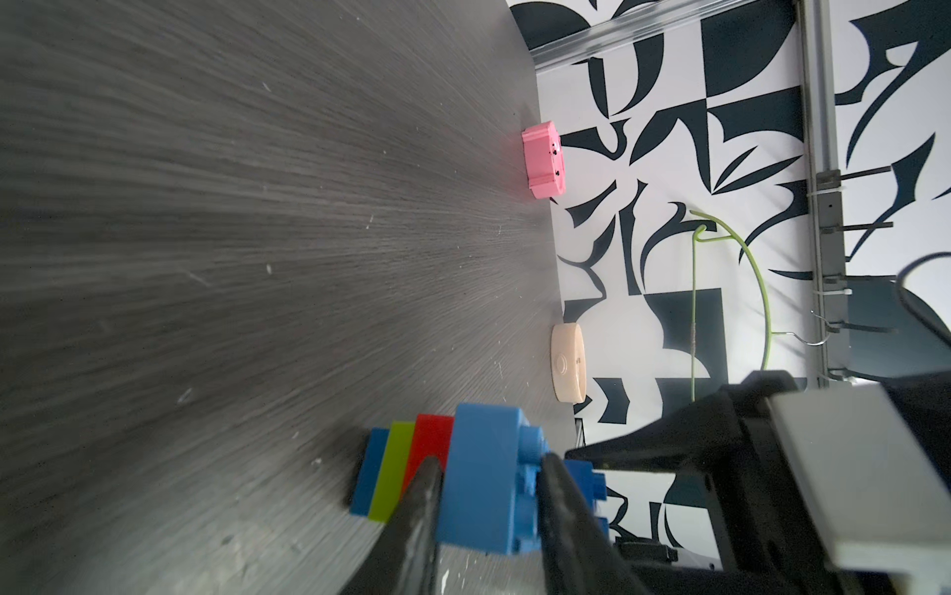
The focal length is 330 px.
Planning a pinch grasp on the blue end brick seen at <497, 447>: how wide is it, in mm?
24 mm
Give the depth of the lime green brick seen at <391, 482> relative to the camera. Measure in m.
0.135 m
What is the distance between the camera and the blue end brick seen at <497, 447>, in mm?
85 mm
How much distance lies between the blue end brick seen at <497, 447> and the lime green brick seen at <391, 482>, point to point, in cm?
7.4 cm
